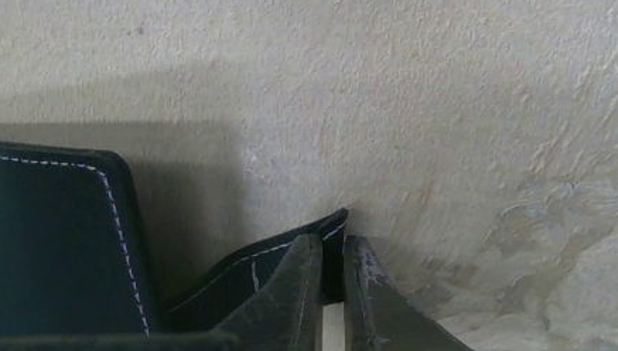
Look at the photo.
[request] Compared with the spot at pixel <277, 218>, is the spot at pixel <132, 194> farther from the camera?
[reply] no
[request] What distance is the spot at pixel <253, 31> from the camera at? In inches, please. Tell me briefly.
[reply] That's 5 in.
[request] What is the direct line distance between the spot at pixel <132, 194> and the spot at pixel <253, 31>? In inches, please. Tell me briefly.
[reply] About 2 in.
